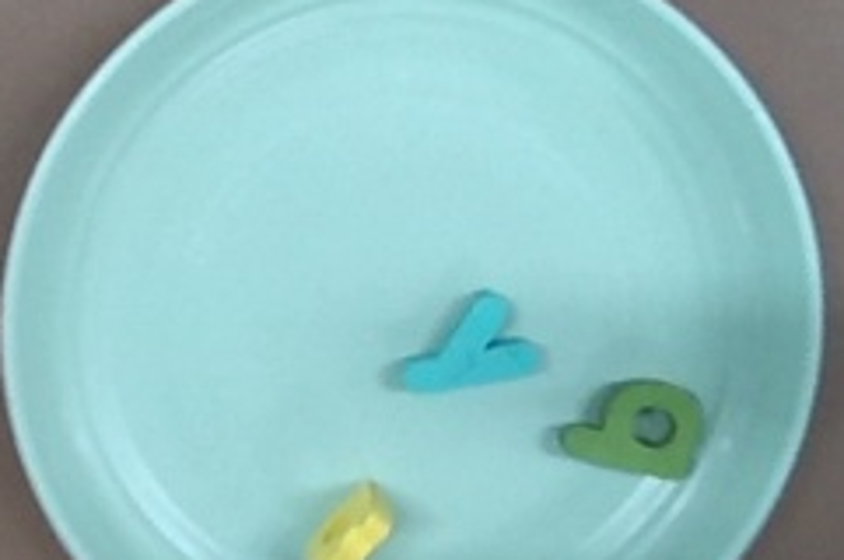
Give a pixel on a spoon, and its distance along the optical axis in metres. no spoon in view
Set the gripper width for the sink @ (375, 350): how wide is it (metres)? not in view
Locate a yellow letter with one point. (344, 526)
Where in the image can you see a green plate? (239, 264)
